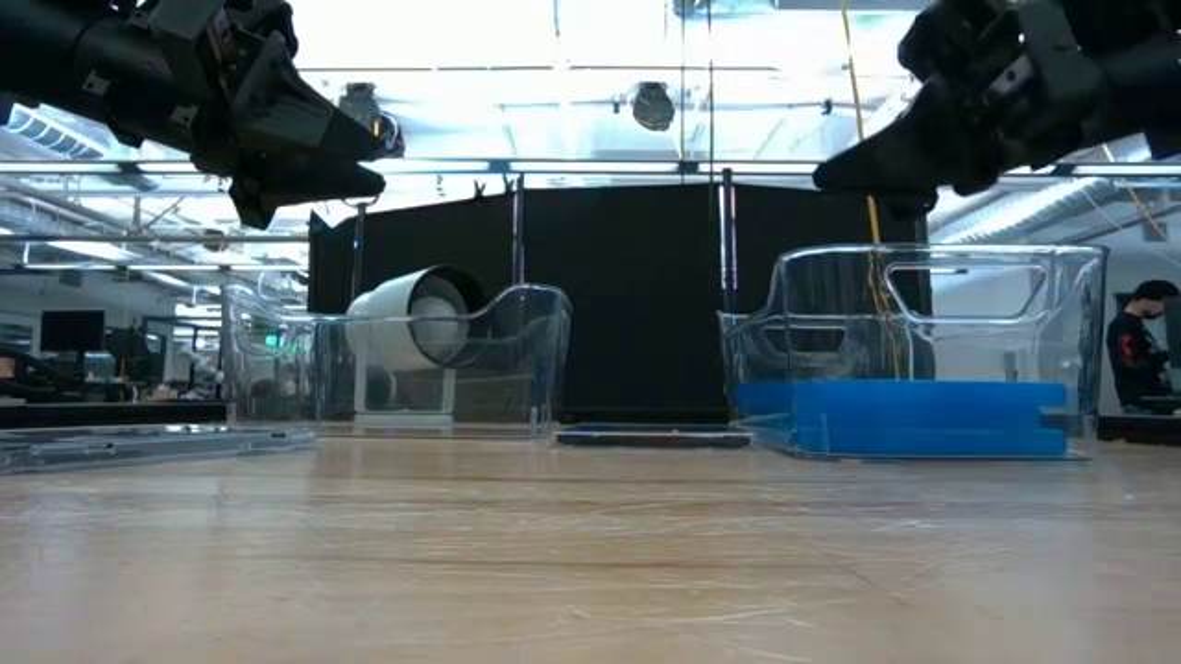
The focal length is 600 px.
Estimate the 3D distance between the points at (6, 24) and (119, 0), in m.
0.062
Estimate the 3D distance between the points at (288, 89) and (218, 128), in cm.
4.6
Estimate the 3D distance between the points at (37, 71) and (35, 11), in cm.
2.8
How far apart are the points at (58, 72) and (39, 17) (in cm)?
2.7
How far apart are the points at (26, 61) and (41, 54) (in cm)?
0.9
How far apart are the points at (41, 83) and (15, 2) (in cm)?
3.8
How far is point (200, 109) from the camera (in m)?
0.320
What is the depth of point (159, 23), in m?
0.253
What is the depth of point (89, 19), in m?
0.311
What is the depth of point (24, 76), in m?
0.309
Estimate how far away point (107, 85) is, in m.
0.309
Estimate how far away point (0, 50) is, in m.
0.302
